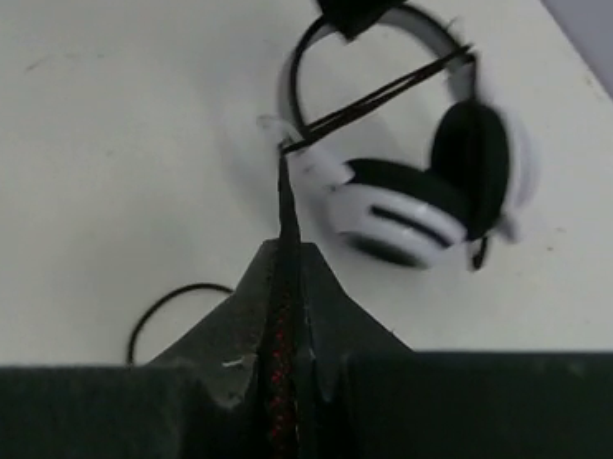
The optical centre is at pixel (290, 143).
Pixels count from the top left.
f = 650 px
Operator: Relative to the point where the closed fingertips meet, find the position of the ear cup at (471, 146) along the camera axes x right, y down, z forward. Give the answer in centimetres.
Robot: (12.7, -2.1, 30.2)
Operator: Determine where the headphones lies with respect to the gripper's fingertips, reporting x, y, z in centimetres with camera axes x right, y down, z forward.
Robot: (7.1, 2.3, 28.7)
